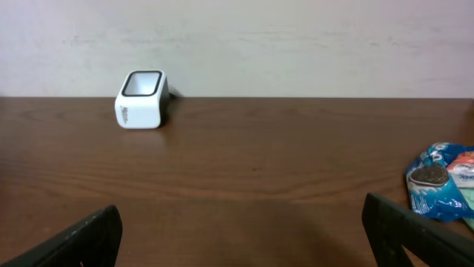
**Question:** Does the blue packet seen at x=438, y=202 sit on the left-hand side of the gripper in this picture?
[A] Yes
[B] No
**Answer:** B

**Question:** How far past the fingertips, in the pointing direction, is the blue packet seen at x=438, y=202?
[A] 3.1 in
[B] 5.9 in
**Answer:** B

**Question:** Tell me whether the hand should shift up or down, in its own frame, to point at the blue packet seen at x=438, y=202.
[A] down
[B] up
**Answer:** A

